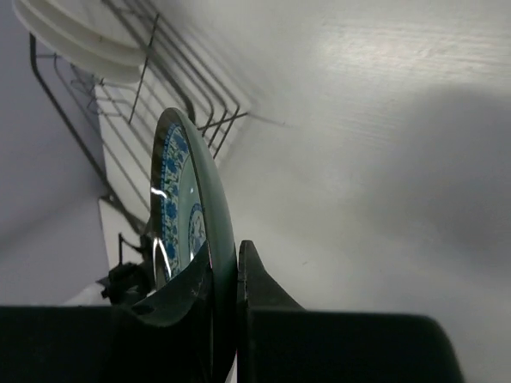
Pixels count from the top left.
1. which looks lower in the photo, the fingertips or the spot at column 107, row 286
The spot at column 107, row 286.
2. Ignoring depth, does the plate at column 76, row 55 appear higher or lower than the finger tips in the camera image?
Higher.
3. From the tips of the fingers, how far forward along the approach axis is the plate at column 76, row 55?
12.6 inches.
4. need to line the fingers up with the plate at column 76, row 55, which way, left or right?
Left.
